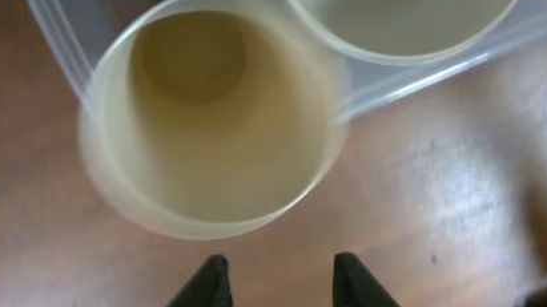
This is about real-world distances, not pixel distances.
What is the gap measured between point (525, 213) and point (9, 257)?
45.0 cm

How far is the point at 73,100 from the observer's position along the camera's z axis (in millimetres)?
317

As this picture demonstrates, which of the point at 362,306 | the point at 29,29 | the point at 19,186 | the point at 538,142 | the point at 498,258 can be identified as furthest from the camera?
the point at 498,258

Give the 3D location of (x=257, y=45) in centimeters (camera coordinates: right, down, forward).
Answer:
(-1.1, -7.5, 29.5)

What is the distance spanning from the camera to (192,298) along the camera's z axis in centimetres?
7.4

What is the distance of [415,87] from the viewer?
0.353m

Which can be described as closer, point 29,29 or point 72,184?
point 29,29

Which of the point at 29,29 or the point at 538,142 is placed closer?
the point at 29,29

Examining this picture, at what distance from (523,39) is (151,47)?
304 millimetres

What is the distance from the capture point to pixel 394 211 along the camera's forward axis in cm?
38.6

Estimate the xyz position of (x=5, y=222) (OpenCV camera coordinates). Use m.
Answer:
(-0.204, 0.052, 0.338)

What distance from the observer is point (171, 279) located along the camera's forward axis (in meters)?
0.374

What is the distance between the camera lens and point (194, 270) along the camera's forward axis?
37.4 centimetres

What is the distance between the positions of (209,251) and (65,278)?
11.6 centimetres

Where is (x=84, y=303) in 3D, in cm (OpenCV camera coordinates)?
(-15.6, 12.4, 36.9)

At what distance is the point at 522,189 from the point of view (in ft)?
1.311

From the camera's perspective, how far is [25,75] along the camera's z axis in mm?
307

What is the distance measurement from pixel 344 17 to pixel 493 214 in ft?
0.810

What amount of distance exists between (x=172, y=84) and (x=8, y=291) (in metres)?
0.215

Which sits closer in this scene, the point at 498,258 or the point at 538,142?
the point at 538,142

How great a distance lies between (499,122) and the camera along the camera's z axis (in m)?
0.375

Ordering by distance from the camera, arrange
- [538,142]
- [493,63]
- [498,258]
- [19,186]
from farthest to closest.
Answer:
[498,258], [538,142], [493,63], [19,186]

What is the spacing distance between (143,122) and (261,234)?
0.496 feet
